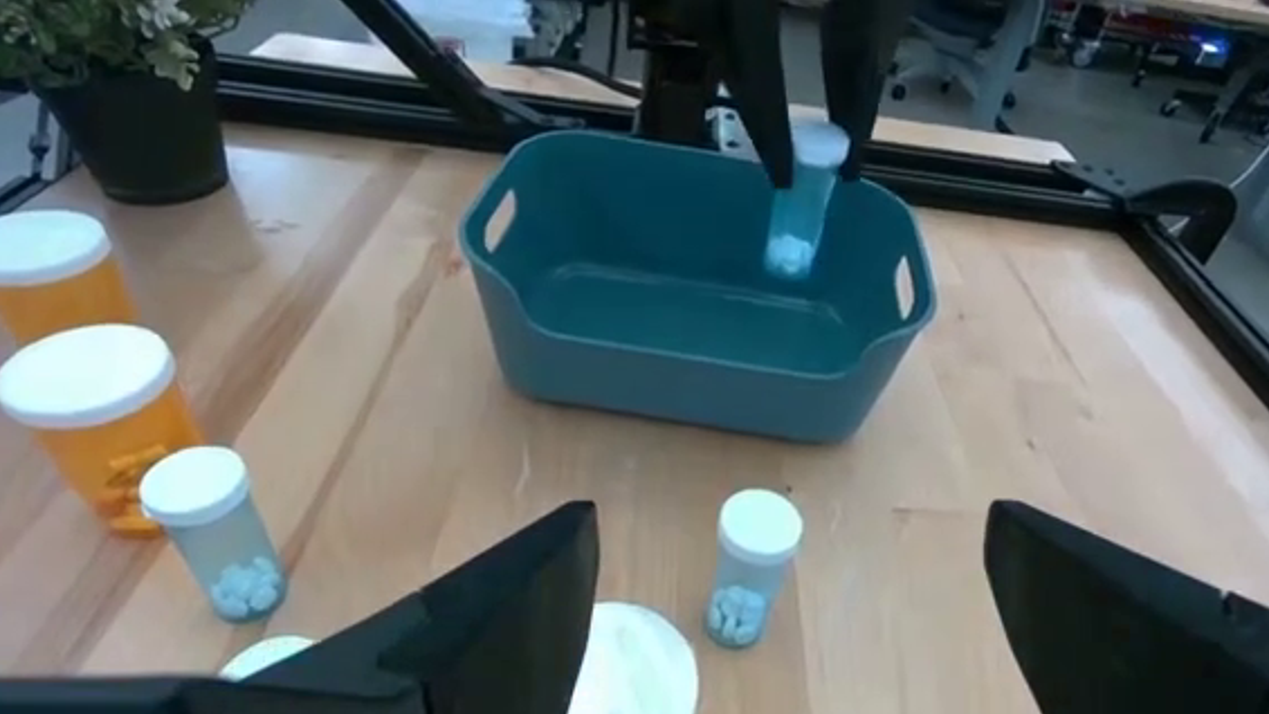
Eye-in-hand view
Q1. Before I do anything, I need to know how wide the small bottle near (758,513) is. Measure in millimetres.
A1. 21 millimetres.

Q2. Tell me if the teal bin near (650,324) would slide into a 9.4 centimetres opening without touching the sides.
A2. Nope.

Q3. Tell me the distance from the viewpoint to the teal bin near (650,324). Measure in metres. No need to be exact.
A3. 0.40 metres.

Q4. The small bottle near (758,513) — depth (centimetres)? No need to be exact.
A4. 23 centimetres.

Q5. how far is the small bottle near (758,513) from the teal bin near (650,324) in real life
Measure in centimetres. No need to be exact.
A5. 19 centimetres.

